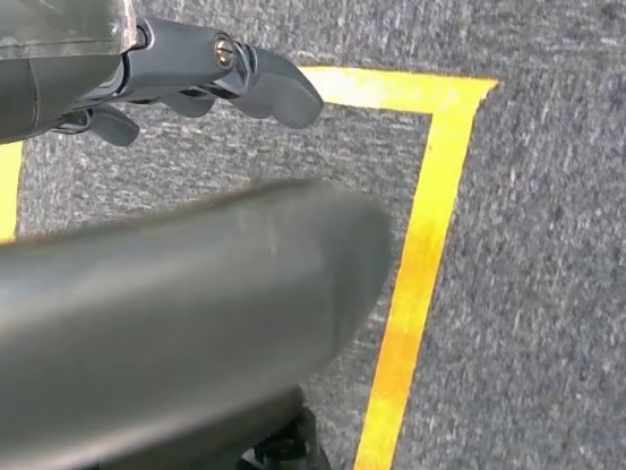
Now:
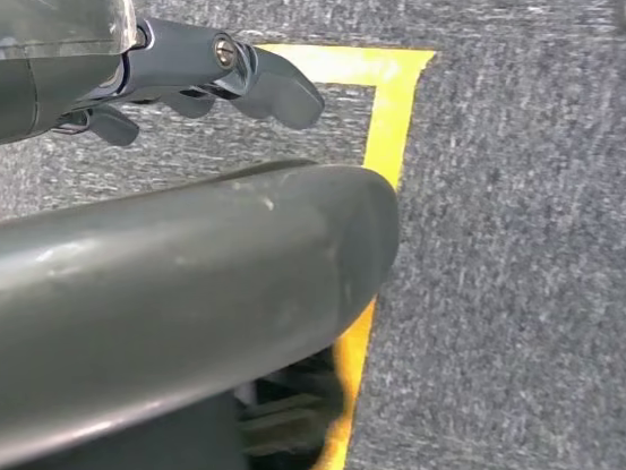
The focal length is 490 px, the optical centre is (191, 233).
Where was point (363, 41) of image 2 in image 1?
[421, 67]
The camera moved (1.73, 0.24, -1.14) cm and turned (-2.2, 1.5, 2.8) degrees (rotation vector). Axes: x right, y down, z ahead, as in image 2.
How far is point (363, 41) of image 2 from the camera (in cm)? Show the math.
In image 1: (421, 67)
Lens distortion: small
Corrected for the turn = (421, 67) rotated by (2.2, -1.5, -2.8) degrees = (400, 37)
Shift in x = 400 − 363 = 37 px
Pixels from centre = 400 − 191 = 209 px
Depth = (focal length × move right − pixels from centre × move ahead) / shift = (490 × 1.73 − 209 × (-1.14)) / 37 = (847.7 − (-238.26)) / 37 = 1085.96 / 37 = 29.4 cm
